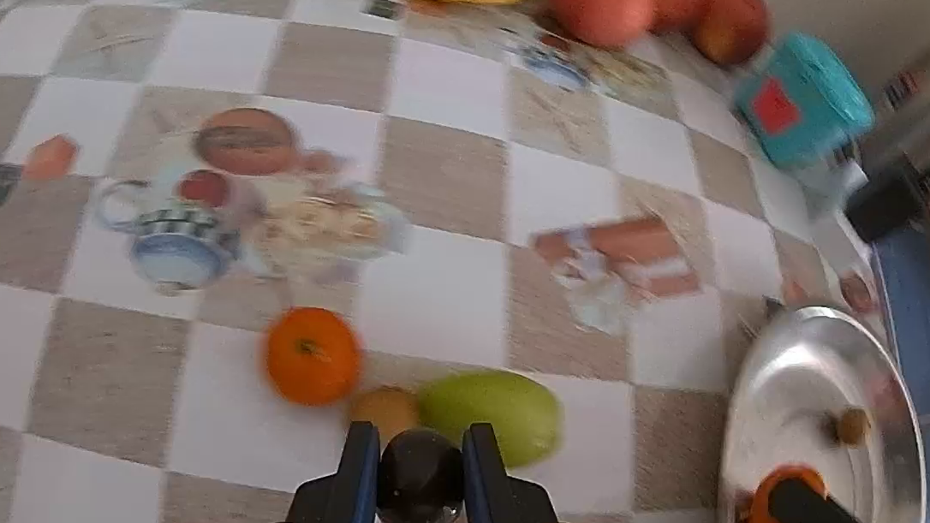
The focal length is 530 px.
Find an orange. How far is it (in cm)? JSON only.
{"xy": [313, 355], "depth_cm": 18.1}
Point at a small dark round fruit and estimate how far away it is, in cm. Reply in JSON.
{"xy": [419, 479], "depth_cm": 11.5}
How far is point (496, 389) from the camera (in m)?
0.186
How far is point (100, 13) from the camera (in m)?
0.248
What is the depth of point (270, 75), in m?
0.255
